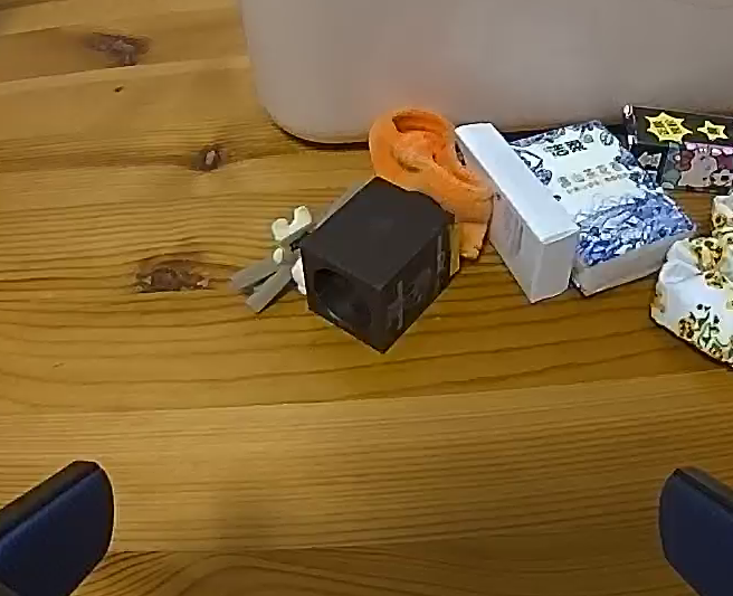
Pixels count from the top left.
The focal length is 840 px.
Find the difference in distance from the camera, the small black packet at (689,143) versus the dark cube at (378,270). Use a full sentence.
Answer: The extra depth of the small black packet at (689,143) over the dark cube at (378,270) is 47 mm.
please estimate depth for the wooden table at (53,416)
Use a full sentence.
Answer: The camera is separated from the wooden table at (53,416) by 256 mm.
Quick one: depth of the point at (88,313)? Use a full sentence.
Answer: Looking through the camera, the point at (88,313) is about 283 mm away.
